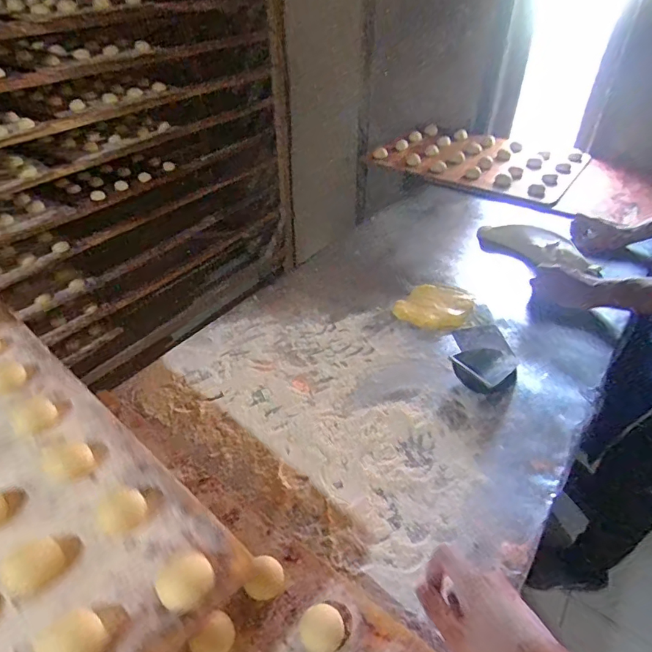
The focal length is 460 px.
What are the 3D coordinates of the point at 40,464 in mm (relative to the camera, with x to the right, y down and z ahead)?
(-284, 138, 459)

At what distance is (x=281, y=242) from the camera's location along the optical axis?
2353 mm

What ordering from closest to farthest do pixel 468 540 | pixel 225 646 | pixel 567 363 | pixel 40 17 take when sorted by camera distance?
pixel 225 646
pixel 468 540
pixel 567 363
pixel 40 17

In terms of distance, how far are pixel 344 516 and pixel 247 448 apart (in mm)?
171

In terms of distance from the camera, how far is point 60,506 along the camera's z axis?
42.7 centimetres

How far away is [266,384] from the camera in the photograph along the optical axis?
2.509 feet

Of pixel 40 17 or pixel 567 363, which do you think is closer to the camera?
pixel 567 363

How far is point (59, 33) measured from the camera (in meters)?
1.403

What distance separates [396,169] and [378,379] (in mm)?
924

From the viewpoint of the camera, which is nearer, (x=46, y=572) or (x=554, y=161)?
(x=46, y=572)

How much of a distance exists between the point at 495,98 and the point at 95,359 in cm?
167.3

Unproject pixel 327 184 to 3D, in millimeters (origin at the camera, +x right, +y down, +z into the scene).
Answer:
(7, -689, 2246)

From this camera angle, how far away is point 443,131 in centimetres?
167.0

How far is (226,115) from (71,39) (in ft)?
1.773

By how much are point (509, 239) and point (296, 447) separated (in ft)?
2.409

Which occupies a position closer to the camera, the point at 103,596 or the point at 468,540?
the point at 103,596

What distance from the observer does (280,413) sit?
28.31 inches

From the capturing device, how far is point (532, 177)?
1284 millimetres

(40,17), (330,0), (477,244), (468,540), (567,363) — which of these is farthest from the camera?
(330,0)

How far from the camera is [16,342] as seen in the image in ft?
1.989

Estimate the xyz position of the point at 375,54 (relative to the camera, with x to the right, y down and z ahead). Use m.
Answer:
(0.187, -1.021, 1.733)

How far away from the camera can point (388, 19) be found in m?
1.622

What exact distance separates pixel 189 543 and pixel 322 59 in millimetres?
1971
